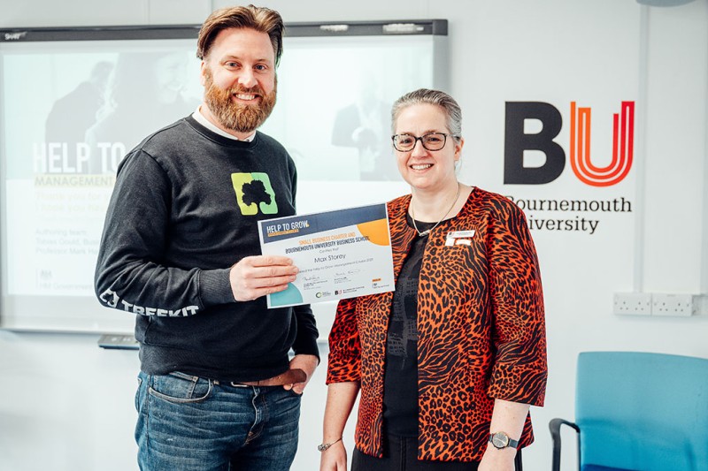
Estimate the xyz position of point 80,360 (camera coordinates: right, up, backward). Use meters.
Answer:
(-1.43, -0.65, -3.55)

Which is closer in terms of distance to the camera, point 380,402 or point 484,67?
point 380,402

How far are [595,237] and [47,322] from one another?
9.08 feet

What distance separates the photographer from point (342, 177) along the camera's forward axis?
10.8 feet

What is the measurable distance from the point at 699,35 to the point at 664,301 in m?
1.20

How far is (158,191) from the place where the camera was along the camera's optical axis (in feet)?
5.52

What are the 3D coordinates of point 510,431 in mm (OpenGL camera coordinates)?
(371, -467, -1622)

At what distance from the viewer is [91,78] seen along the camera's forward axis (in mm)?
3416

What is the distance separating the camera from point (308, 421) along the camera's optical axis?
3428 millimetres

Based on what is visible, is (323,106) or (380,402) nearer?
(380,402)

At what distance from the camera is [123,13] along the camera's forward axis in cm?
344

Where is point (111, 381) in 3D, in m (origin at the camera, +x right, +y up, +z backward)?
(-1.26, -0.76, -3.54)

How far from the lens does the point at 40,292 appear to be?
3.52m

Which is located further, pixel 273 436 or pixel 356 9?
pixel 356 9

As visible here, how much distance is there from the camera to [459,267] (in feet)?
5.42

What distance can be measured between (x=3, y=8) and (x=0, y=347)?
177 centimetres

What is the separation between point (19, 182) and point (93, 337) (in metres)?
0.88

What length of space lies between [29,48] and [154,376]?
2409mm

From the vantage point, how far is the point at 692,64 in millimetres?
3051

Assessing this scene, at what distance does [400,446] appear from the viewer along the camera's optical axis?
5.54 feet

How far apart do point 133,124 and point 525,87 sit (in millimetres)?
1920
